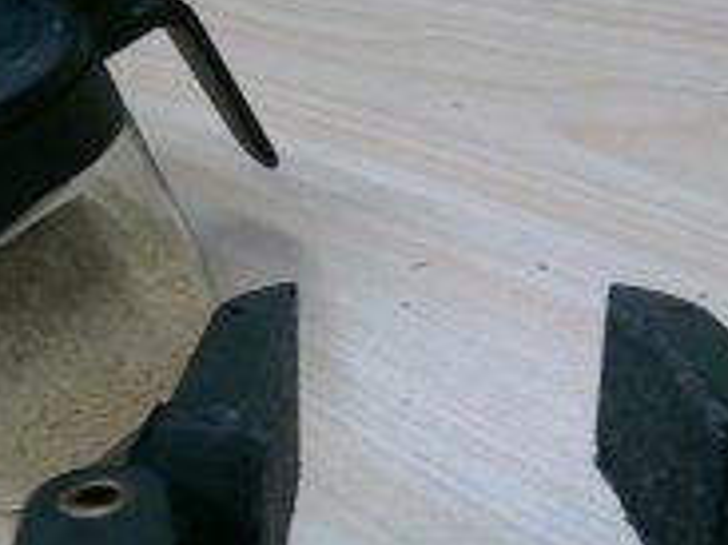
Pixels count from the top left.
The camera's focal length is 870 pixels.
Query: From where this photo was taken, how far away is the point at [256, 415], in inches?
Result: 2.9 in
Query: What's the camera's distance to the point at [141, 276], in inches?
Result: 6.9 in
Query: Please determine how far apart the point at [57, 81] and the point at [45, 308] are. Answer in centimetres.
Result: 4.3 cm
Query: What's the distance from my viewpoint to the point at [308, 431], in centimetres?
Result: 18.7 cm
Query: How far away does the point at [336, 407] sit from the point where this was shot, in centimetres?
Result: 19.0 cm
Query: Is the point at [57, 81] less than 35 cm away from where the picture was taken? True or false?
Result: true
